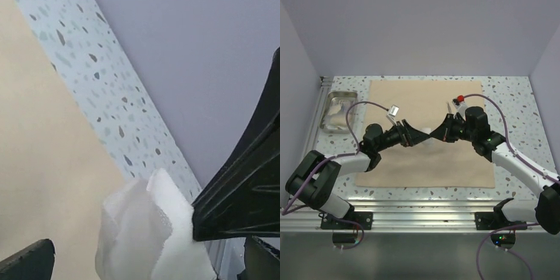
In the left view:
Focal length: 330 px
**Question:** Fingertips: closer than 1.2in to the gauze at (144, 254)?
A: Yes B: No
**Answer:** A: Yes

